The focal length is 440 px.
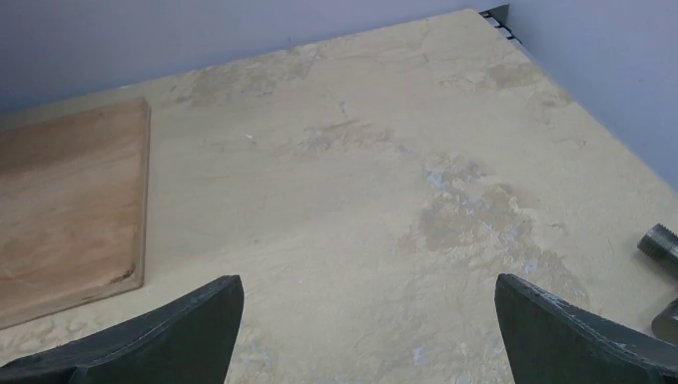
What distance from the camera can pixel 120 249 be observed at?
0.310m

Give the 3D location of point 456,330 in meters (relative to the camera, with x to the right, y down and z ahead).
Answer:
(0.069, 0.081, 0.246)

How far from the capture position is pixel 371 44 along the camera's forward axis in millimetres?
487

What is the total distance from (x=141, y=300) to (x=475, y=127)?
0.290 meters

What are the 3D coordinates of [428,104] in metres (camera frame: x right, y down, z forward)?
(0.084, -0.081, 0.400)

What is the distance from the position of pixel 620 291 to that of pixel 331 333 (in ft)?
0.582

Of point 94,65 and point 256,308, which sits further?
point 94,65

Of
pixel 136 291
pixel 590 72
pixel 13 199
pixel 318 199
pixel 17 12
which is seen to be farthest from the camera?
pixel 17 12

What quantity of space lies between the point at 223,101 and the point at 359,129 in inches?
5.82

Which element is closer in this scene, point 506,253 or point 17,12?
point 506,253

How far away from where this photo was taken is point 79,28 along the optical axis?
0.447m

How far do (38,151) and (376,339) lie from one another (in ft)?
1.139

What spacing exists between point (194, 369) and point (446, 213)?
233 mm

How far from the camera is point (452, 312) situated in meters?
0.254

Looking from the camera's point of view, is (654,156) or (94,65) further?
(94,65)

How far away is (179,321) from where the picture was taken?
10.0cm

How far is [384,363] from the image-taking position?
239 millimetres

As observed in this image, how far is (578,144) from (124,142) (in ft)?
1.269

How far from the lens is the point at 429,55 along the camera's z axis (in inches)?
18.06

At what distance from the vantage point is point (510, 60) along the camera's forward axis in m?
0.435

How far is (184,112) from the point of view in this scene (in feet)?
1.436

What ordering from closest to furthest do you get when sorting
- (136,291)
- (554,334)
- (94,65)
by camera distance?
(554,334) < (136,291) < (94,65)

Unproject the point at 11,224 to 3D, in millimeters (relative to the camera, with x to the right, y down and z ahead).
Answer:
(-245, 25, 341)
